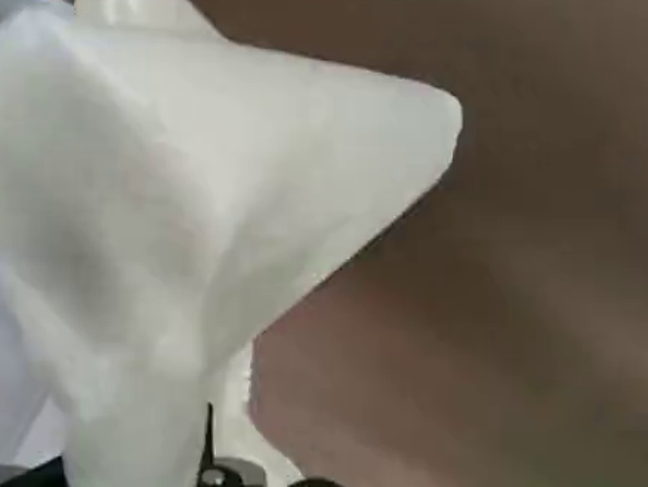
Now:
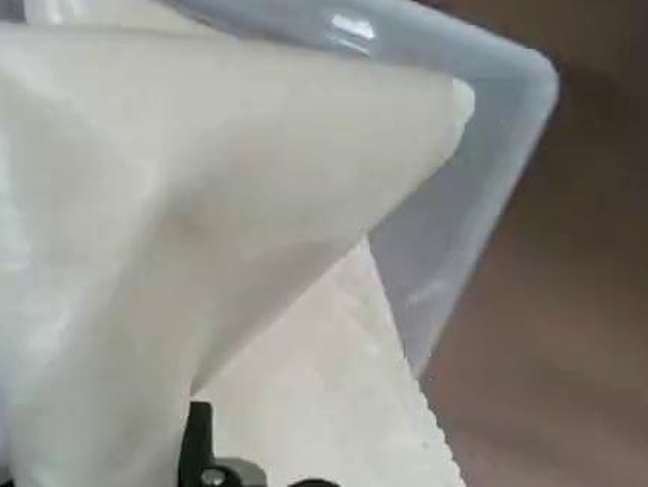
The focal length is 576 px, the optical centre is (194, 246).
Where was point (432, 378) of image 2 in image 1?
hidden
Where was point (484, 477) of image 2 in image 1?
hidden
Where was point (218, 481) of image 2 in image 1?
on the gripper
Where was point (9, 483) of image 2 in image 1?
on the gripper
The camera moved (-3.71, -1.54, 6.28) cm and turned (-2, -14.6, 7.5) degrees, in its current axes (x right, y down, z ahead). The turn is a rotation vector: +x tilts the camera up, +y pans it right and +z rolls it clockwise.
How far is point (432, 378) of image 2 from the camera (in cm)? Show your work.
Match in image 1: hidden, so can't triangulate
Depth ~ 33.9 cm
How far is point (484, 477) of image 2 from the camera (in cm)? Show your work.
Match in image 1: hidden, so can't triangulate
Depth ~ 35.5 cm
